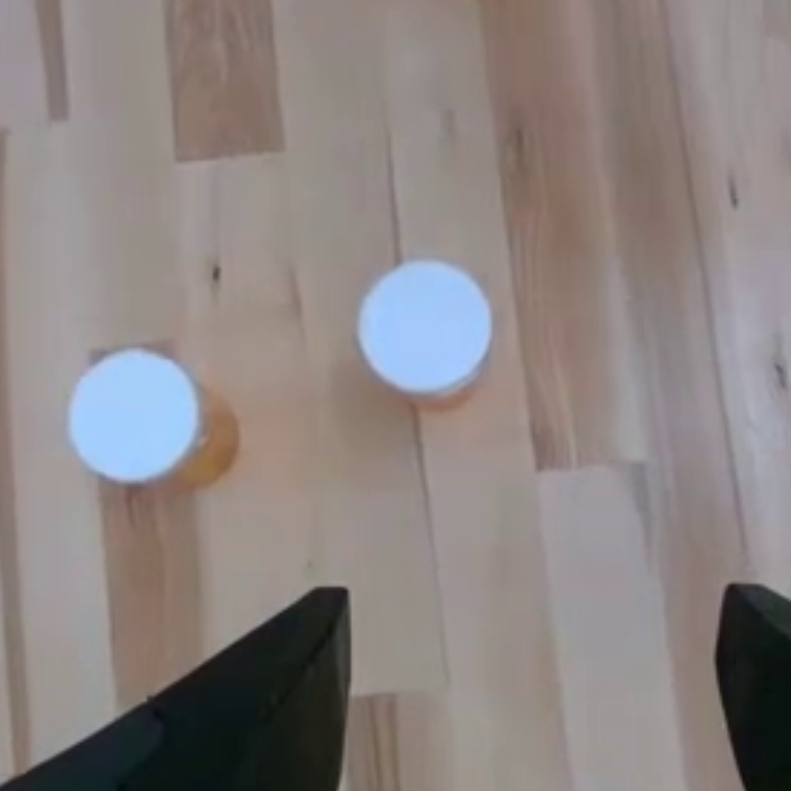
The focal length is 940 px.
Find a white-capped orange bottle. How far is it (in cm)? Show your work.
Location: (156, 432)
Opposite edges: (153, 355), (153, 481)
Size in pixels = 481 − 355 = 126 px
Physical size ≈ 4.3 cm
Distance = focal length × physical size / size in pixels = 940 × 4.3 / 126 = 32.1 cm
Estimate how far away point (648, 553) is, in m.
0.37
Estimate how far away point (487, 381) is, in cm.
37.9
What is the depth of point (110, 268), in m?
0.39
